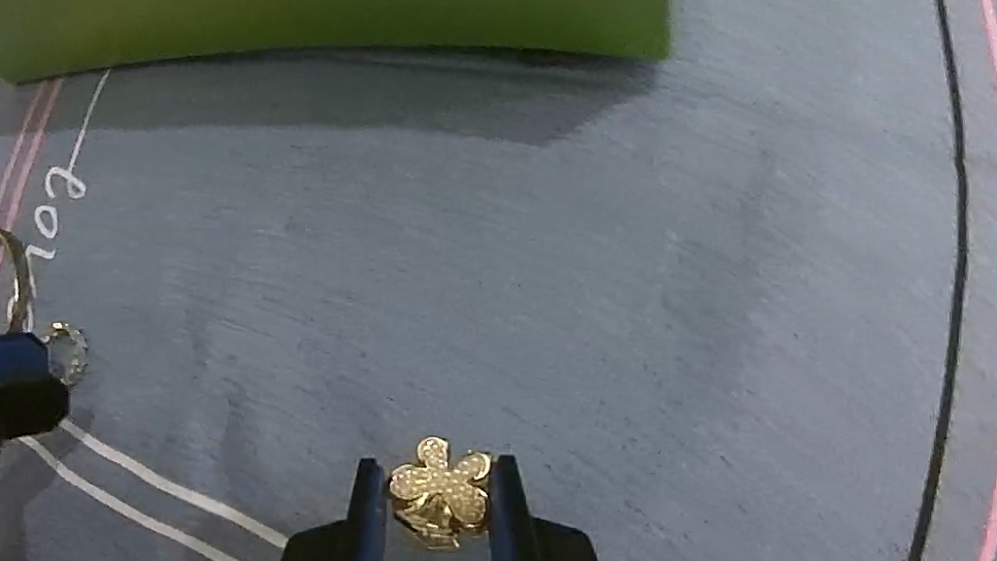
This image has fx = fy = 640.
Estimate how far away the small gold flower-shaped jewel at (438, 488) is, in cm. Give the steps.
Physical size ≈ 2.3 cm
Edges: (433, 549), (443, 440)
Size in pixels = √((443 − 433)² + (549 − 440)²) = 109 px
Depth = focal length × physical size ÷ size in pixels = 640 × 2.3 ÷ 109 = 13.5 cm
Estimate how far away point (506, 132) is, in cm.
15.8
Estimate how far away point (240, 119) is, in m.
0.182
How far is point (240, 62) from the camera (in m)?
0.187
